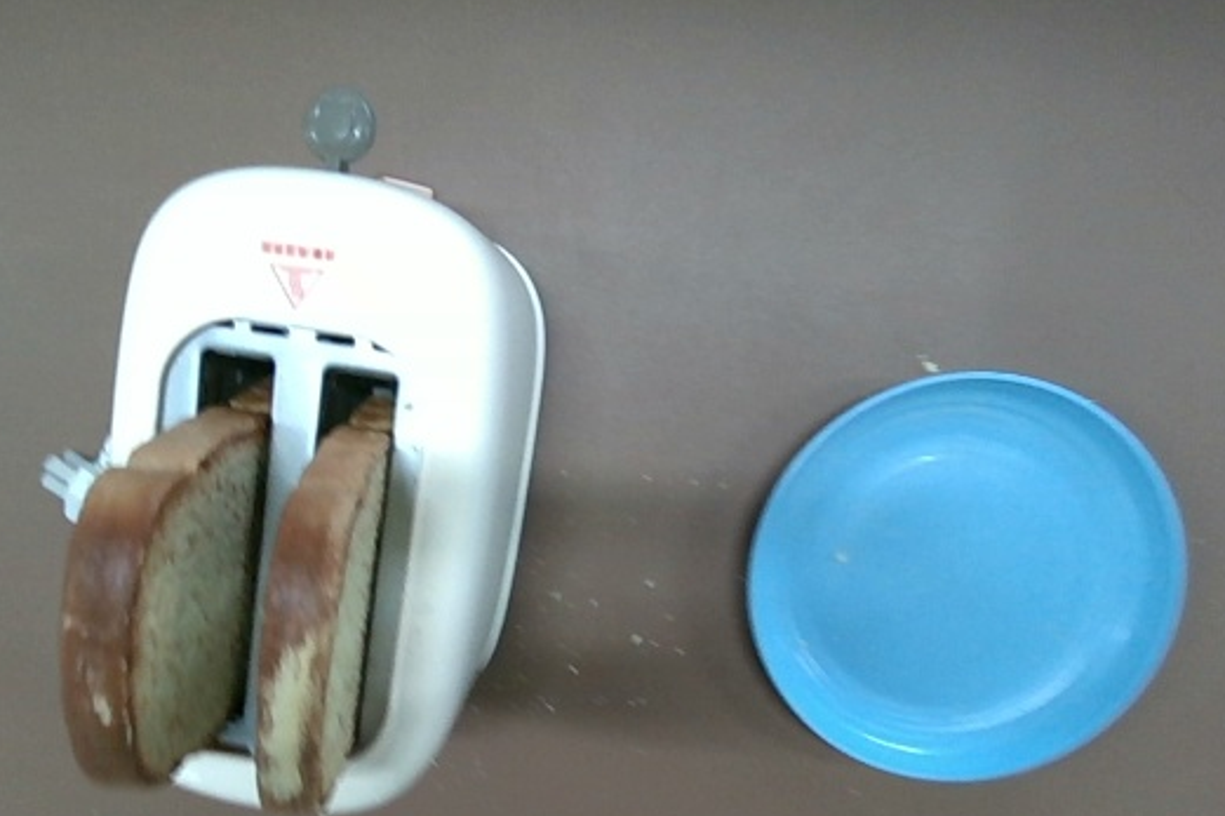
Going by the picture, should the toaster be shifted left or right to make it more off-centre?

left

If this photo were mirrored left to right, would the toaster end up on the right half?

yes

